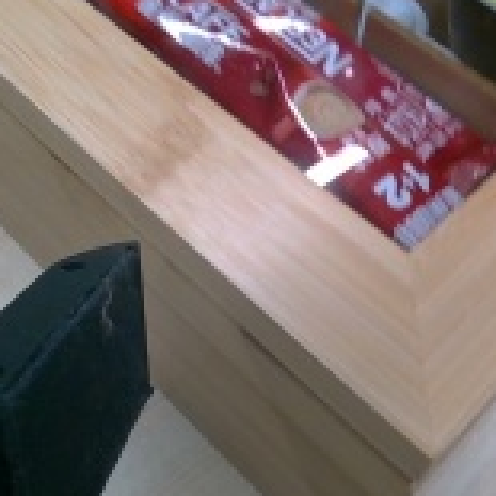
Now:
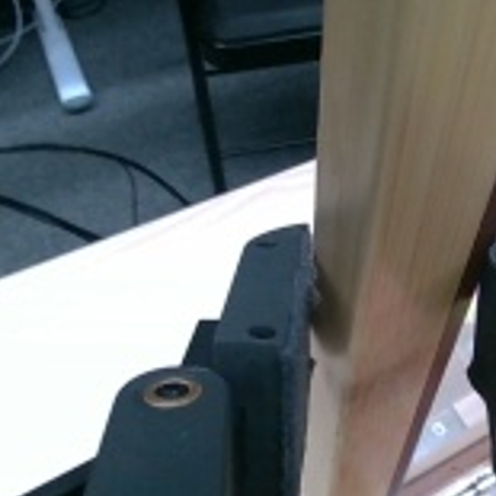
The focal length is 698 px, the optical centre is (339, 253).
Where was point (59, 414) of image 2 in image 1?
out of view
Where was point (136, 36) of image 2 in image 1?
out of view
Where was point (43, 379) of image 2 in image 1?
out of view
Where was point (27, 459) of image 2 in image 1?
out of view
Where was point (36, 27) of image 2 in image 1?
out of view
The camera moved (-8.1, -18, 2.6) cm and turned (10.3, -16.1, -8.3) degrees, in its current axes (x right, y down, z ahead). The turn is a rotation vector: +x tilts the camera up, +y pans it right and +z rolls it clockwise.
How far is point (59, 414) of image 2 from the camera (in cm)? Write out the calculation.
Same point in image 1: out of view, so can't triangulate
Estimated depth ~ 32.8 cm
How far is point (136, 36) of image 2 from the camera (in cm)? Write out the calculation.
Same point in image 1: out of view, so can't triangulate
Estimated depth ~ 191.8 cm
